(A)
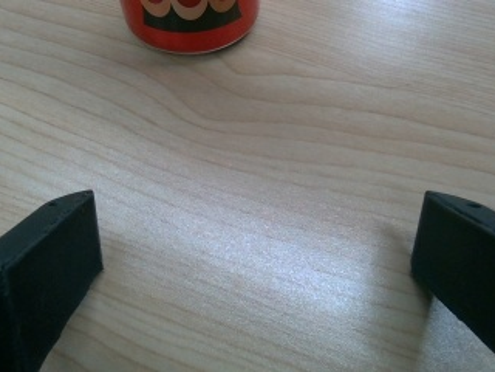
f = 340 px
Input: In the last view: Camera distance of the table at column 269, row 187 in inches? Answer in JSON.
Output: {"value_in": 4.4}
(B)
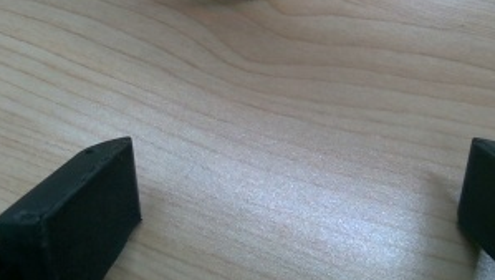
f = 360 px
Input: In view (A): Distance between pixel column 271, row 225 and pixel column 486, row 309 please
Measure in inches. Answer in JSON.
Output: {"value_in": 2.2}
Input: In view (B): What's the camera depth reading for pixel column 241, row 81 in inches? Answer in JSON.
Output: {"value_in": 4.7}
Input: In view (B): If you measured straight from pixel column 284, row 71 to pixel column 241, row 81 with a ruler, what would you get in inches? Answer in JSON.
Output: {"value_in": 0.6}
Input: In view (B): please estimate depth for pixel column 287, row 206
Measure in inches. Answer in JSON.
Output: {"value_in": 4.0}
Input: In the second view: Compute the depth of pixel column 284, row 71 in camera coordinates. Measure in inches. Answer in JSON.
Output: {"value_in": 4.8}
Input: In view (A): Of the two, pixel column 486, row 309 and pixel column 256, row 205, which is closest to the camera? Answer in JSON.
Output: {"value": "pixel column 486, row 309"}
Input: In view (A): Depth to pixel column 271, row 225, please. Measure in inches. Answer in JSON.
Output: {"value_in": 4.1}
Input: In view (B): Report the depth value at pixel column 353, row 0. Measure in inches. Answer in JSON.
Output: {"value_in": 5.3}
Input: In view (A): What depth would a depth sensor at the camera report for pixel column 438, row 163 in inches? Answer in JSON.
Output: {"value_in": 4.7}
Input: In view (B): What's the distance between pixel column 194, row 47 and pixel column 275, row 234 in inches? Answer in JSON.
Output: {"value_in": 2.8}
